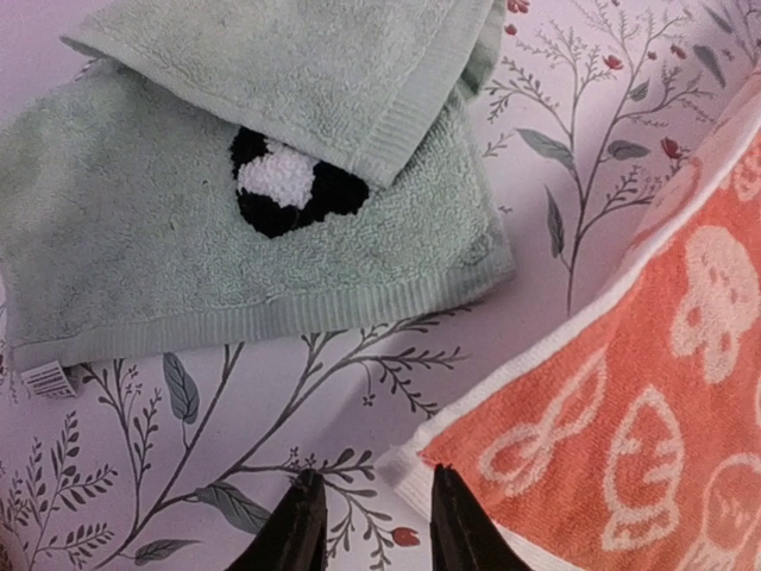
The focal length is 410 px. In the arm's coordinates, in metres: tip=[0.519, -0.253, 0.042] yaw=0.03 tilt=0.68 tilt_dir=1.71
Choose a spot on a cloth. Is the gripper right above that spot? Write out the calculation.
Cloth: pixel (609, 446)
Going straight down, the gripper lands at: (388, 455)
Offset right in the picture ≈ 0.082 m
Offset up in the picture ≈ -0.002 m
Picture right, in the arm's axes = (cos(yaw), sin(yaw)) = (cos(0.03), sin(0.03)) = (1.000, 0.030)
Picture up, in the arm's axes = (-sin(yaw), cos(yaw)) = (-0.030, 1.000)
Move = offset right * picture right + offset up * picture up = 0.082 * (1.000, 0.030) + (-0.002) * (-0.030, 1.000) = (0.082, 0.000) m
Goal = tip + move = (0.519, -0.253) + (0.082, 0.000) = (0.601, -0.253) m
Distance to move = sqrt(0.082^2 + 0.000^2) = 0.082 m
Lined up (within 0.02 m)? 0.082 >= 0.02, so no
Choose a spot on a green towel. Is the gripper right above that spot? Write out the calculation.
Green towel: pixel (146, 240)
Going straight down, the gripper lands at: (388, 455)
Offset right in the picture ≈ -0.102 m
Offset up in the picture ≈ 0.081 m
Picture right, in the arm's axes = (cos(yaw), sin(yaw)) = (cos(0.03), sin(0.03)) = (1.000, 0.030)
Picture up, in the arm's axes = (-sin(yaw), cos(yaw)) = (-0.030, 1.000)
Move = offset right * picture right + offset up * picture up = -0.102 * (1.000, 0.030) + 0.081 * (-0.030, 1.000) = (-0.104, 0.078) m
Goal = tip + move = (0.519, -0.253) + (-0.104, 0.078) = (0.415, -0.175) m
Distance to move = sqrt((-0.104)^2 + 0.078^2) = 0.130 m
Lined up (within 0.02 m)? 0.130 >= 0.02, so no
